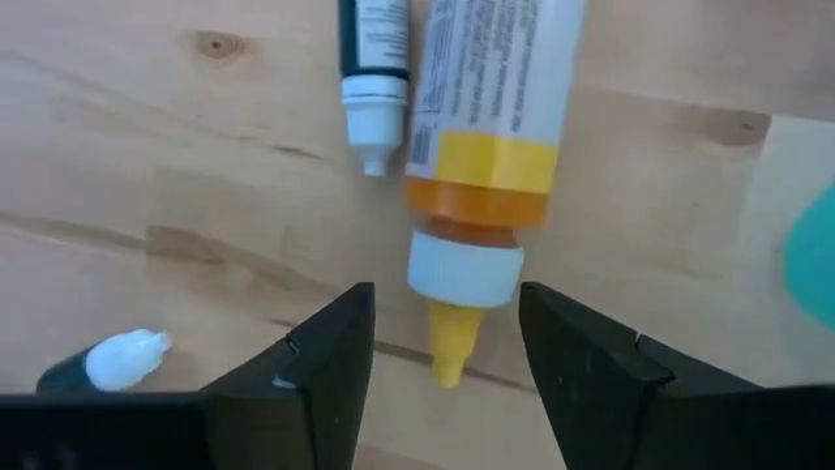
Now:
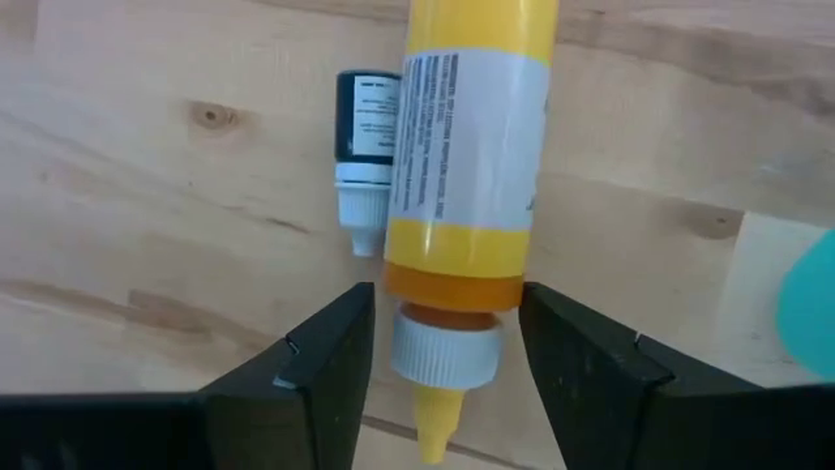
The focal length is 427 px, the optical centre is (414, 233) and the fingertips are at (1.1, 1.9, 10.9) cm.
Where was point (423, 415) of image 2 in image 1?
[438, 339]
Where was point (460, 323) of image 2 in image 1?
[483, 237]
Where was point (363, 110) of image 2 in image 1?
[367, 18]
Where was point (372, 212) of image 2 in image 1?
[383, 127]
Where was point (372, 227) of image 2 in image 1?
[384, 144]
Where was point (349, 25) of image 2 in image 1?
out of view
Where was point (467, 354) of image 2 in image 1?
[488, 270]
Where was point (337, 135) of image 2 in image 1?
[340, 47]
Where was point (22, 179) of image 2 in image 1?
[35, 119]
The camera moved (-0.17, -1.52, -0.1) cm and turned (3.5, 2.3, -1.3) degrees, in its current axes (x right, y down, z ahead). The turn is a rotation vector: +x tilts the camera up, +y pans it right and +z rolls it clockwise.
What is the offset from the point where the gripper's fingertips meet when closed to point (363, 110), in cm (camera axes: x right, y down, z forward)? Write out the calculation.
Match in image 1: (367, 18)
Lens distortion: small
Without the rotation = (367, 18) rotated by (-3.5, -2.3, 1.3) degrees = (356, 48)
Parallax in y = 48 − 110 = -62 px
Pixels from centre = 48 − 233 = -185 px
Depth = (focal length × move down − pixels from centre × move ahead) / parallax = (427 × (-1.52) − (-185) × (-0.1)) / (-62) = (-649.04 − 18.5) / (-62) = -667.54 / (-62) = 10.8 cm
Right of the camera = (x − centre x) × depth / focal length = (363 − 414) × 10.8 / 427 = -1.3 cm
Down from the camera = (y − centre y) × depth / focal length = (110 − 233) × 10.8 / 427 = -3.1 cm
Offset = (right, down, depth) − fingertips = (-1.3, -3.1, 10.8) − (1.1, 1.9, 10.9) = (-2.4, -5.0, -0.1) cm
Between the fingers? no
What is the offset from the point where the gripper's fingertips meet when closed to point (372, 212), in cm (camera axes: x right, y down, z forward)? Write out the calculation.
Match in image 1: (383, 127)
Lens distortion: small
Without the rotation = (383, 127) rotated by (-3.5, -2.3, 1.3) degrees = (368, 153)
Parallax in y = 153 − 212 = -59 px
Pixels from centre = 153 − 233 = -80 px
Depth = (focal length × move down − pixels from centre × move ahead) / parallax = (427 × (-1.52) − (-80) × (-0.1)) / (-59) = (-649.04 − 8) / (-59) = -657.04 / (-59) = 11.1 cm
Right of the camera = (x − centre x) × depth / focal length = (372 − 414) × 11.1 / 427 = -1.1 cm
Down from the camera = (y − centre y) × depth / focal length = (212 − 233) × 11.1 / 427 = -0.5 cm
Offset = (right, down, depth) − fingertips = (-1.1, -0.5, 11.1) − (1.1, 1.9, 10.9) = (-2.2, -2.4, 0.2) cm
Between the fingers? no
